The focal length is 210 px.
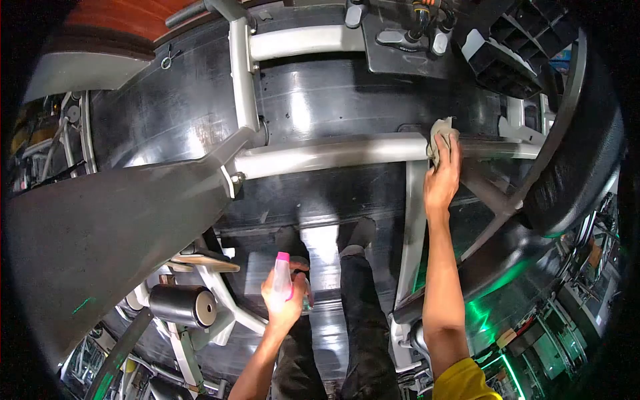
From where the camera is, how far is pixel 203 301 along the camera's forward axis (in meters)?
0.425

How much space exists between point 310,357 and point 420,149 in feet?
2.136

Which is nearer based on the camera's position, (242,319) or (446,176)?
(446,176)

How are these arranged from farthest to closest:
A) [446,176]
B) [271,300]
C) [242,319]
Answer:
1. [242,319]
2. [446,176]
3. [271,300]

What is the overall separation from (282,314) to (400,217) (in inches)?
26.84

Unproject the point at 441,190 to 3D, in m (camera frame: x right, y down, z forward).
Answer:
(0.231, -0.028, 0.338)

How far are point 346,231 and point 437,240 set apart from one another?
0.549 metres

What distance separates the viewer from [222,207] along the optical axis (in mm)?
348

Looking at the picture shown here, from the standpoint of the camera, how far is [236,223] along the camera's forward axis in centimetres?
83.8

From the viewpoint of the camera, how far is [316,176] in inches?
30.58

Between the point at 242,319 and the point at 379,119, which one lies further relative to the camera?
the point at 242,319

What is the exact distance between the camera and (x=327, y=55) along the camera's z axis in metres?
0.587

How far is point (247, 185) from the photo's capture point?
77.0cm

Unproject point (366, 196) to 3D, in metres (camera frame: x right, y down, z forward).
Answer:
(0.188, -0.036, 0.807)

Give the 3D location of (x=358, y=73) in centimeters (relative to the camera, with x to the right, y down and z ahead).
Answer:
(14.1, -47.6, 61.9)

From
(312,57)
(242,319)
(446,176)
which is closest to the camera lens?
(446,176)

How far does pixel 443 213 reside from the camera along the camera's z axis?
1.128 ft

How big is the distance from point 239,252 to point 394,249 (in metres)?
0.725

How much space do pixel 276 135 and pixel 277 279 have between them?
584mm

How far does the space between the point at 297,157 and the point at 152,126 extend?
0.807 m

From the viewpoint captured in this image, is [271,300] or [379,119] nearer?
[271,300]

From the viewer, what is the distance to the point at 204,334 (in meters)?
0.653

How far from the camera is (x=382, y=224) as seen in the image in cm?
84.4
